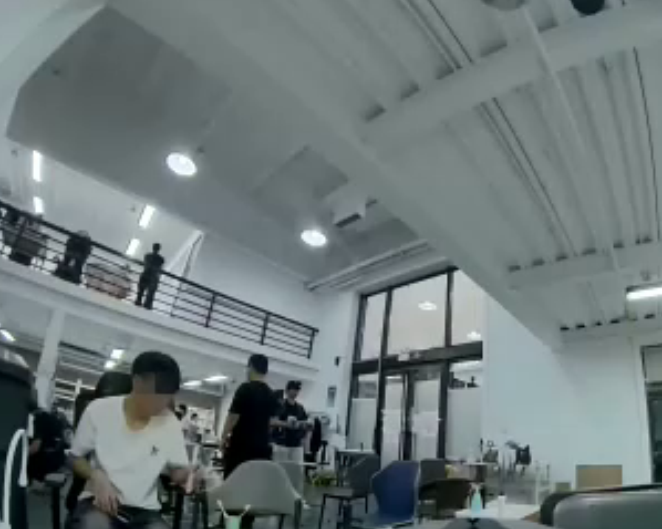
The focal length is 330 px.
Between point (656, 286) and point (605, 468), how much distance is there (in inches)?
89.57

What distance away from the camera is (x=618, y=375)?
9.130ft

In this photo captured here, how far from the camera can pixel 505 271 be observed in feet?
9.015

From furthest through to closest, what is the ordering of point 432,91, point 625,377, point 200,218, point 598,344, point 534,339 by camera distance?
point 200,218
point 534,339
point 598,344
point 625,377
point 432,91

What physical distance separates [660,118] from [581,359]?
3.165m

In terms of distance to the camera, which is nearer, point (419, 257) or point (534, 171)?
point (534, 171)

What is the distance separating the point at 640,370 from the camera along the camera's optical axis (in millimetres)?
2610

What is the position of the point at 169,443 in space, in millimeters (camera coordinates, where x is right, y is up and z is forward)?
(-902, -848, 1662)

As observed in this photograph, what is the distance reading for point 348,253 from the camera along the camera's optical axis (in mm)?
7192

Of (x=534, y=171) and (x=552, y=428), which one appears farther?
(x=552, y=428)

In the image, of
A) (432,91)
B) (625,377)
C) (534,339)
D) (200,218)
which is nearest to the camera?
(432,91)

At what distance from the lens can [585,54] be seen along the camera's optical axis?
1075 mm

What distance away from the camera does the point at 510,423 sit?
3505 millimetres

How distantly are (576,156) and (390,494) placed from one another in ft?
8.272

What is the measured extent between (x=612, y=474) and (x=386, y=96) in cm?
425.6

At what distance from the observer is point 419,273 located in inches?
257.69

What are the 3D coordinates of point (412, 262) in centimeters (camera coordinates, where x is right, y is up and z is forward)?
(147.7, 7.3, 624.8)

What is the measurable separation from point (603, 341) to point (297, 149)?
502.1 cm

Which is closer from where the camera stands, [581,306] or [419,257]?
[581,306]

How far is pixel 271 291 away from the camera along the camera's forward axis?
764.2cm

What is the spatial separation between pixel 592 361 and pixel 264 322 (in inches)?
242.38

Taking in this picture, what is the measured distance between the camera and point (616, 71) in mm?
1196

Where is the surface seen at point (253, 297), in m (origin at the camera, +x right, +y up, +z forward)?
(-1.599, -0.647, 7.387)
